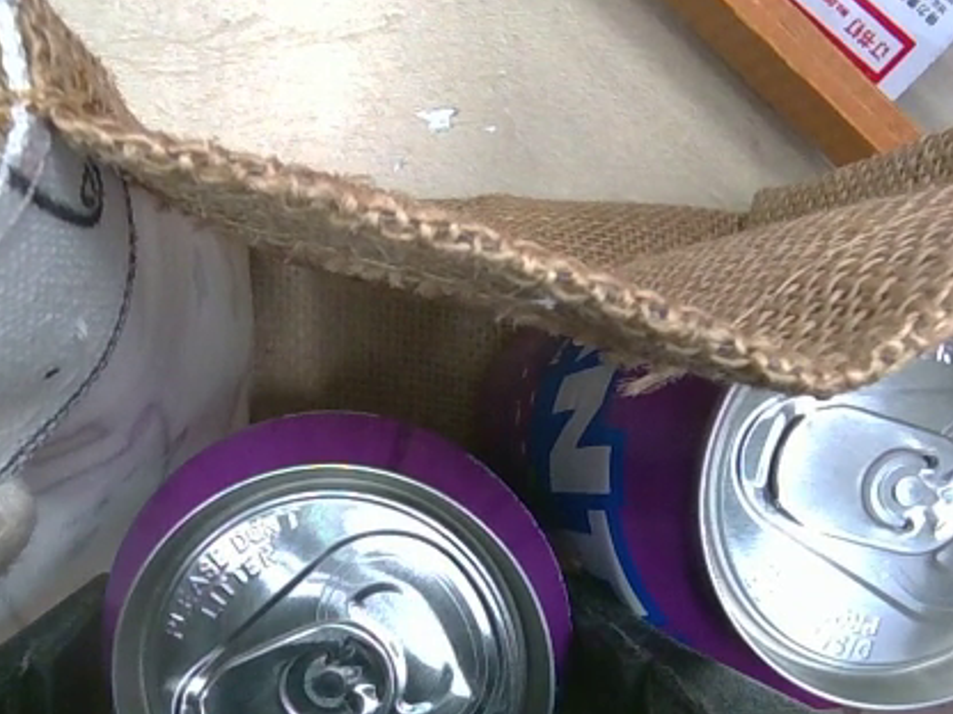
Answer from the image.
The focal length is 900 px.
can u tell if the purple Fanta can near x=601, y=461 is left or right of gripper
Right.
